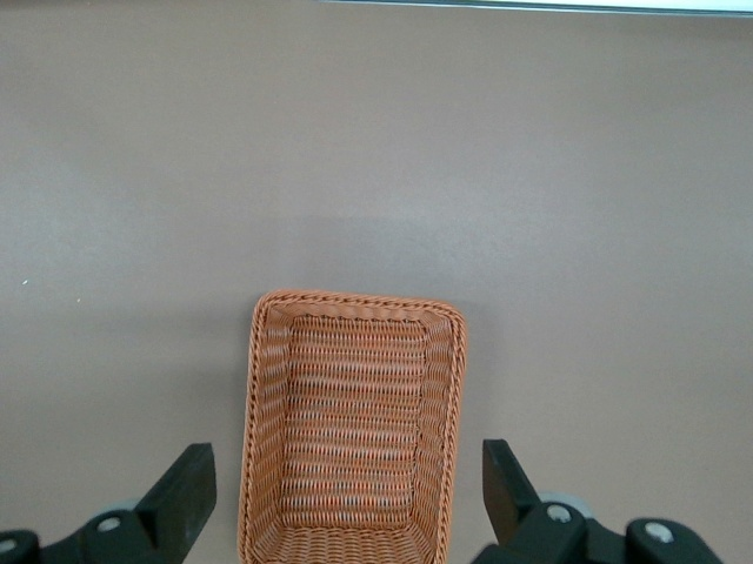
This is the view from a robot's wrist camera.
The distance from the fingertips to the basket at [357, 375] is 16.3 in.
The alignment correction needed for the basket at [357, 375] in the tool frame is 0.5 in left and 4.0 in down.
